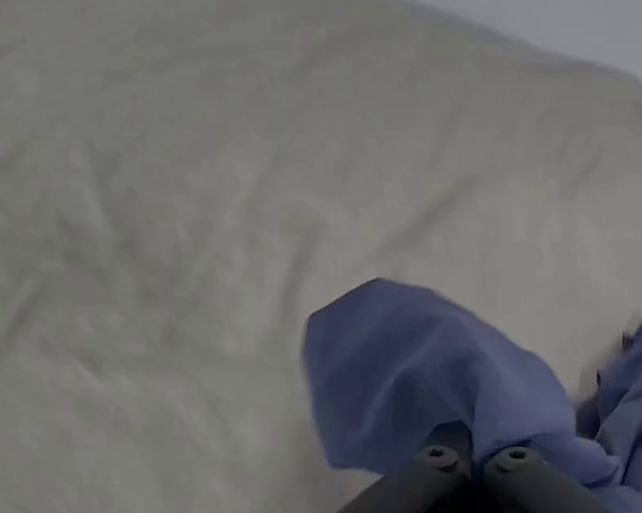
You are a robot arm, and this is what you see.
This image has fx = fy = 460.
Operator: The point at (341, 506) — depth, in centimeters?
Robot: 23.5
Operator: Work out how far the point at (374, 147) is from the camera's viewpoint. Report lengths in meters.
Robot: 0.453
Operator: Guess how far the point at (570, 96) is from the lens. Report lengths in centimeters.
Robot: 64.1
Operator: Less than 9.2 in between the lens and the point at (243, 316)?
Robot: No
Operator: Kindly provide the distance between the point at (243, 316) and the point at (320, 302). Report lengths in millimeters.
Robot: 54
